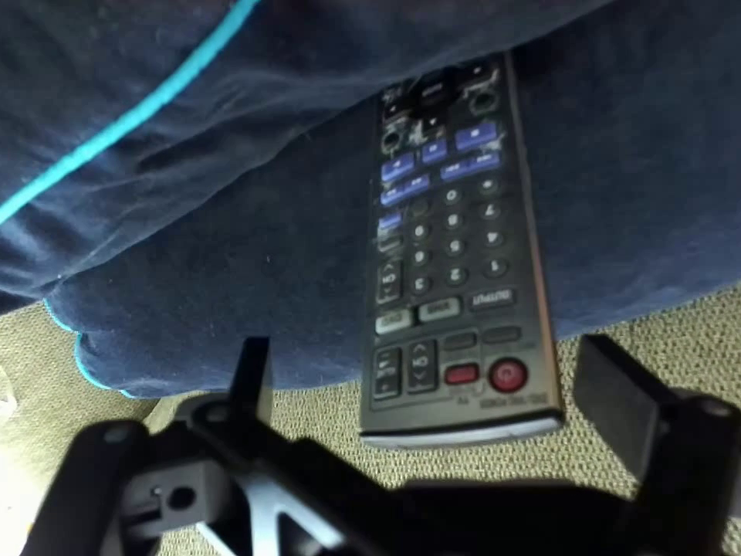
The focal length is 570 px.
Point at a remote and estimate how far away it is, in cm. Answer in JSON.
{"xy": [458, 377], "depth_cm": 13.8}
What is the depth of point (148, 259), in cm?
26.1
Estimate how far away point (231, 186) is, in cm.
25.1
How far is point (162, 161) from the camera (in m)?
0.165
